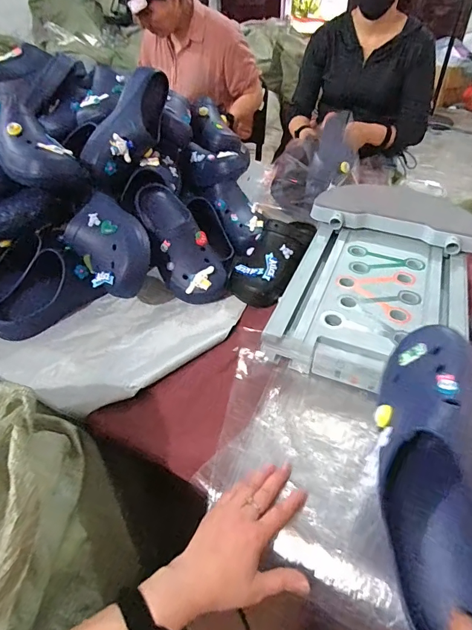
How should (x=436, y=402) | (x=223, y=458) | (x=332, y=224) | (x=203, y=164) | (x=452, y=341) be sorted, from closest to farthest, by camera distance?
1. (x=436, y=402)
2. (x=452, y=341)
3. (x=223, y=458)
4. (x=332, y=224)
5. (x=203, y=164)

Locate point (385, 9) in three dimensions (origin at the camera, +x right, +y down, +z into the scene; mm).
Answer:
(446, -910, 1130)

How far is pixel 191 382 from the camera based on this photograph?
64.4cm

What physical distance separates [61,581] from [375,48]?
149.6 cm

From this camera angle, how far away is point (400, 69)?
122.1 centimetres

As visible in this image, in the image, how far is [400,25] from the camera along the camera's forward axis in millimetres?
1150

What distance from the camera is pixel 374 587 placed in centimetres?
44.6

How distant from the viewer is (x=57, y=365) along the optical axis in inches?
27.14

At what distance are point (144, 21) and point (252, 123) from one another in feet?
1.970

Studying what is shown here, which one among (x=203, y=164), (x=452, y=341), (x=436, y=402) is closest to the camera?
(x=436, y=402)

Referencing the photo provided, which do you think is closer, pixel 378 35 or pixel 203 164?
pixel 203 164

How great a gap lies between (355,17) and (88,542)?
144.8 centimetres

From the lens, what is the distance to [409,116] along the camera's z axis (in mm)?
1302

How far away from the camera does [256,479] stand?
0.505 meters

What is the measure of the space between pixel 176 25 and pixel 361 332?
141.0 cm

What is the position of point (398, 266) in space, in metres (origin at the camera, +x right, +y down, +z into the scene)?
(0.315, -0.095, 0.767)

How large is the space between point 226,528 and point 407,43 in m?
1.396

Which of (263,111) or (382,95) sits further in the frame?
(263,111)

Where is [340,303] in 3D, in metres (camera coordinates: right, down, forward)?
(0.176, -0.020, 0.674)

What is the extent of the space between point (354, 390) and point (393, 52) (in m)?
1.143

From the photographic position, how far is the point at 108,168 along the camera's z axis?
827 millimetres

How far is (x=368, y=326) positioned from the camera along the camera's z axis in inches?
25.12

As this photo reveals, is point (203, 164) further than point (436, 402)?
Yes
